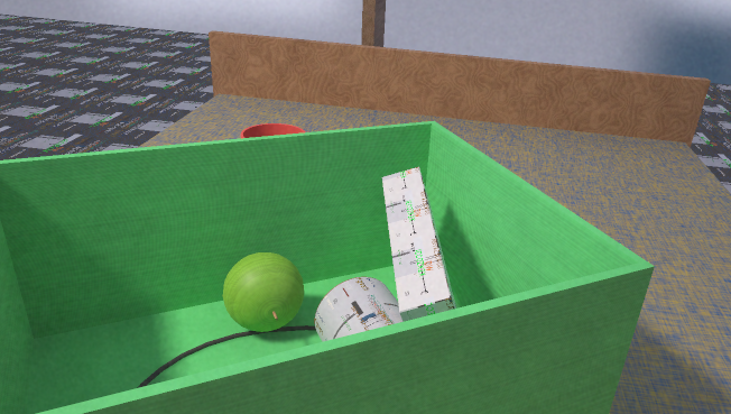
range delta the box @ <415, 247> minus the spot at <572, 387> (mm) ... 66
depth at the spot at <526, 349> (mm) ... 351
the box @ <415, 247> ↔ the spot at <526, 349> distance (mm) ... 133
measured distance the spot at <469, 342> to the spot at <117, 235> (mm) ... 345
